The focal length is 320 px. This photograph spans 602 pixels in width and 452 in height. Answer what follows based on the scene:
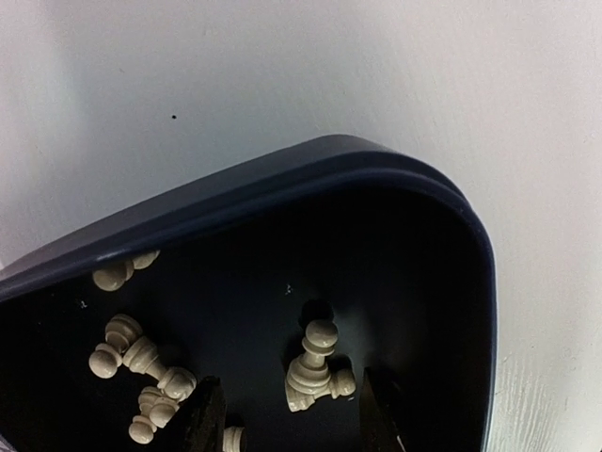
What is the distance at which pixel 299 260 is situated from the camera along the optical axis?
0.108 metres

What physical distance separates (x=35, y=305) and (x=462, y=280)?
17.5 centimetres

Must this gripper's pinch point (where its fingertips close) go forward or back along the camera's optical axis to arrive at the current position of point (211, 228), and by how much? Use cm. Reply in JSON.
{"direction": "back", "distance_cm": 4.8}

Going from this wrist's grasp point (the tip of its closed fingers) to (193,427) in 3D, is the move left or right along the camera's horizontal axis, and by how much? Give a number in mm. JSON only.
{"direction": "left", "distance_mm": 23}

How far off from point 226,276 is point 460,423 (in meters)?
0.089

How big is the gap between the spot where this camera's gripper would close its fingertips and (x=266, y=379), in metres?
0.038

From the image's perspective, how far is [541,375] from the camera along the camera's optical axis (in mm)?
131

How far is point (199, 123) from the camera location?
0.097 meters

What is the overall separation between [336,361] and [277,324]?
2.9 cm

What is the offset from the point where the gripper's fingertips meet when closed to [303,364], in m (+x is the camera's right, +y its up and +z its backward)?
(0.004, 0.001, -0.019)

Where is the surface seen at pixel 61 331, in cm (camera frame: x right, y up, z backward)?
(-11.5, -5.2, -12.5)

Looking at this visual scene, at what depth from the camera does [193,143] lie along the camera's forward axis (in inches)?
3.89

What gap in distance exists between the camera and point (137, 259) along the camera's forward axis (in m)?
0.096

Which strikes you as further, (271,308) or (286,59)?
(271,308)

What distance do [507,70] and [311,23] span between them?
0.228 feet

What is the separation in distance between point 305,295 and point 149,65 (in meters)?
0.096

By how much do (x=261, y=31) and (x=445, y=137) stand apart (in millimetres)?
68

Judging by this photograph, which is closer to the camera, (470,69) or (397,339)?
(470,69)

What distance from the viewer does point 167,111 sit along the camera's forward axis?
9.6 centimetres

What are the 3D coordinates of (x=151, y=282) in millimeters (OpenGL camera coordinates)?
(-54, -21, -113)

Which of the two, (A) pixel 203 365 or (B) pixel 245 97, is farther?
(A) pixel 203 365

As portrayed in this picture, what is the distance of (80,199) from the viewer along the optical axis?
0.106m

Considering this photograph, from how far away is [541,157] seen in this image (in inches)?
3.77

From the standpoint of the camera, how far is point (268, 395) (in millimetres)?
130

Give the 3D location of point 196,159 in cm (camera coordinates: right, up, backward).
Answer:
(-3.2, 2.2, -10.1)
